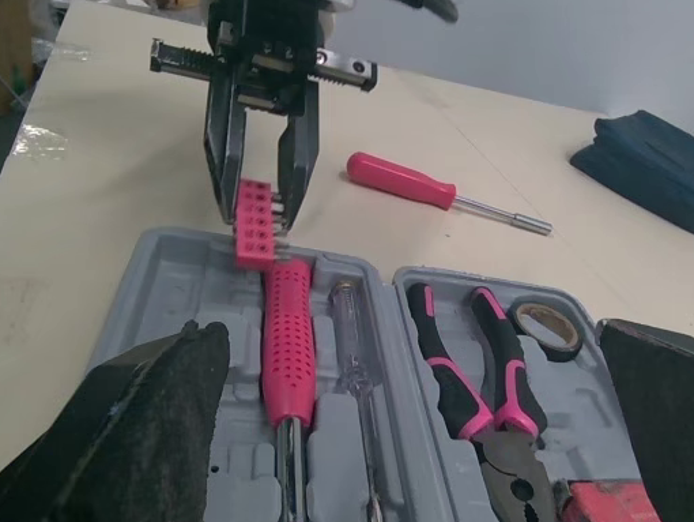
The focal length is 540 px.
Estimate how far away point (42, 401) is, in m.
0.198
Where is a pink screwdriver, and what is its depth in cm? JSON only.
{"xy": [414, 179], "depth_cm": 41.0}
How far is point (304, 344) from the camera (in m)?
0.235
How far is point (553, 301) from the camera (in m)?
0.321
